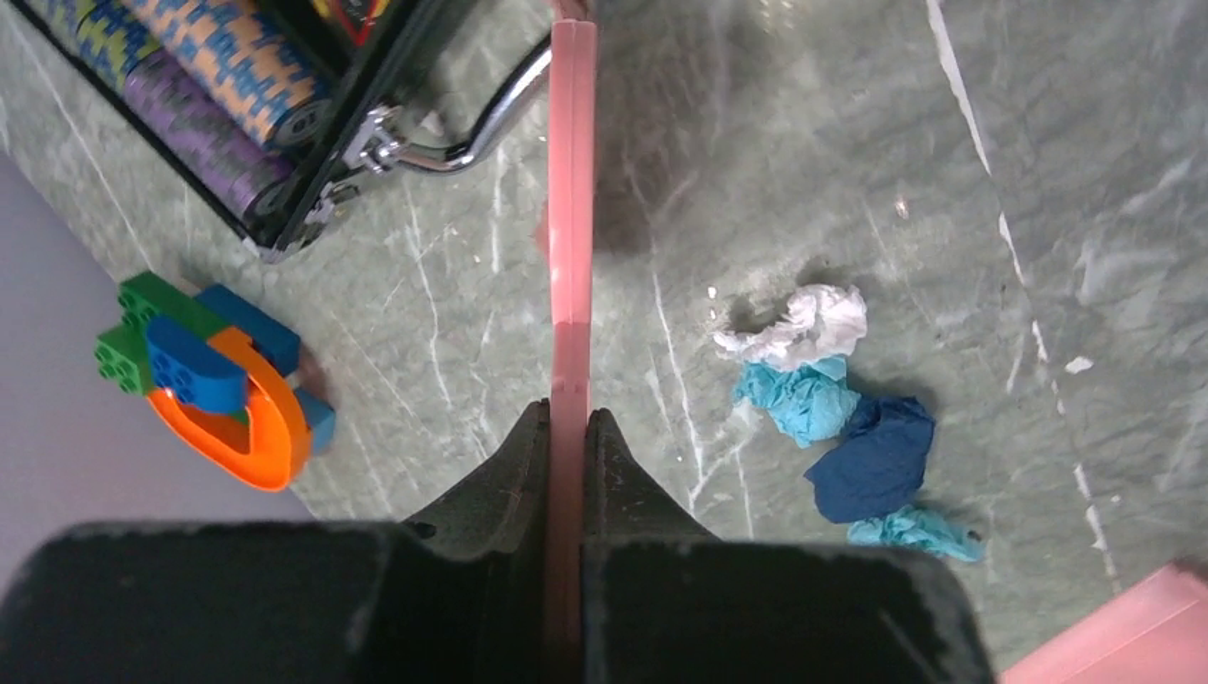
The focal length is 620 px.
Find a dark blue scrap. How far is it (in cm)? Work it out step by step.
Pixel: (866, 476)
Endpoints: (832, 522), (921, 403)
Size in the image = sqrt((921 - 832)^2 + (522 - 403)^2) = 149 px
True size: about 6.0 cm
Distance = focal length * true size / size in the image = 620 * 6.0 / 149 = 25.0 cm
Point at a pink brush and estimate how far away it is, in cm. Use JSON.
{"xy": [571, 70], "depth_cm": 12.9}
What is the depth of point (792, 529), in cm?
29.9
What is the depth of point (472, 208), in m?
0.27
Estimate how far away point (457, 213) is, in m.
0.28
